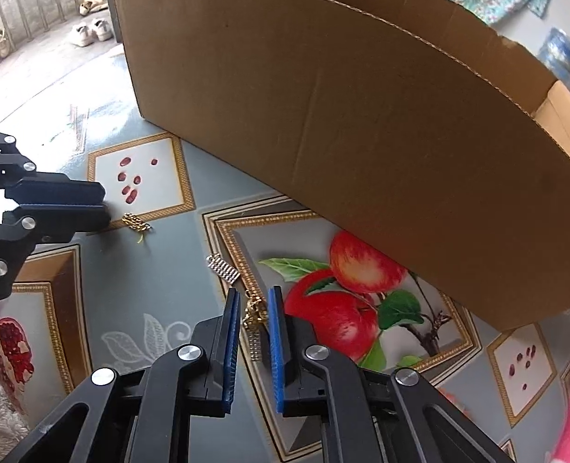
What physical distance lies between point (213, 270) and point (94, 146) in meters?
0.155

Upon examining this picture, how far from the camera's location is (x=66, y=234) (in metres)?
0.147

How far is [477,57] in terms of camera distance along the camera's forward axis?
203mm

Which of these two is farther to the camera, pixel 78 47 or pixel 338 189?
pixel 78 47

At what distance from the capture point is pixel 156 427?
4.7 cm

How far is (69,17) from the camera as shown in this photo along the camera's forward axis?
4.009 feet

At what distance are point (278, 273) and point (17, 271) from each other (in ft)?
0.529

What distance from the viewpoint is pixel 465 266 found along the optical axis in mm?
149

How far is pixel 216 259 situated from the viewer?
0.567ft

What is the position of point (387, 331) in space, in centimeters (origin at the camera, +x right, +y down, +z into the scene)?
(6.6, 6.3, 16.7)

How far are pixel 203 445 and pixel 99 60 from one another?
0.407 meters

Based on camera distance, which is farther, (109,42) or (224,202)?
(109,42)

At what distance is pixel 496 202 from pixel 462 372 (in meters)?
0.125

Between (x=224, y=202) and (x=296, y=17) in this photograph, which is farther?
(x=224, y=202)

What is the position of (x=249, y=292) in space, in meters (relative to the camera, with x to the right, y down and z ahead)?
(-0.021, 0.036, 0.167)

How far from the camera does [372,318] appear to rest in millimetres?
171

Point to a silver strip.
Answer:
(223, 270)

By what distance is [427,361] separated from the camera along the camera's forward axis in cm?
16.1
